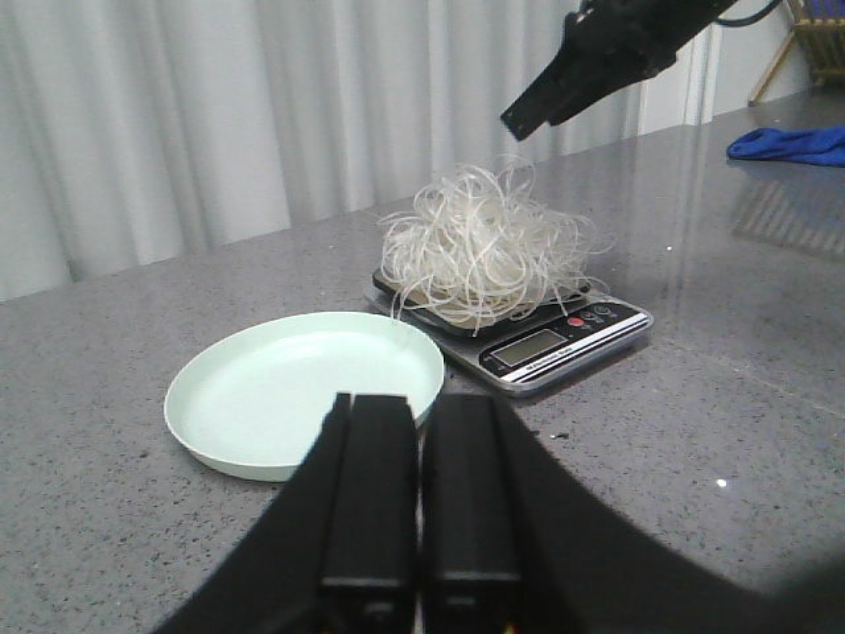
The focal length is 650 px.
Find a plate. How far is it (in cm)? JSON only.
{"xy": [247, 403], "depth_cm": 44.1}
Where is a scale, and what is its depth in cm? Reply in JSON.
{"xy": [523, 355], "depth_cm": 44.0}
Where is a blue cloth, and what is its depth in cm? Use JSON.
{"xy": [820, 145], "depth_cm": 89.1}
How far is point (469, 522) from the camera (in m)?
0.082
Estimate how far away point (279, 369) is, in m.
0.480
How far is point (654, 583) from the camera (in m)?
0.065
